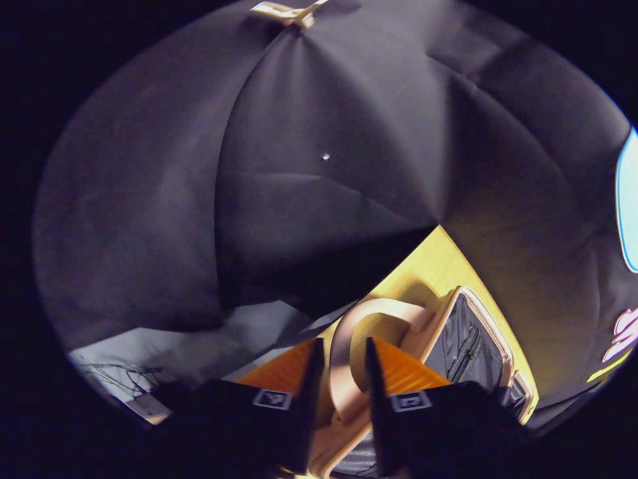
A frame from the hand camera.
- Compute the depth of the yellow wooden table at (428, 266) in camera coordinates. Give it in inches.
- About 13.3 inches.
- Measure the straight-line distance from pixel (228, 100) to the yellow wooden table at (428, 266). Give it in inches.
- About 17.0 inches.
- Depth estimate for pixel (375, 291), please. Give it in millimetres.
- About 251 millimetres.
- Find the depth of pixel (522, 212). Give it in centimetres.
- About 24.5 centimetres.
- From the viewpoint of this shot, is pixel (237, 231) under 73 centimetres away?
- Yep.
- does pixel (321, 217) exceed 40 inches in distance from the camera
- Nope.
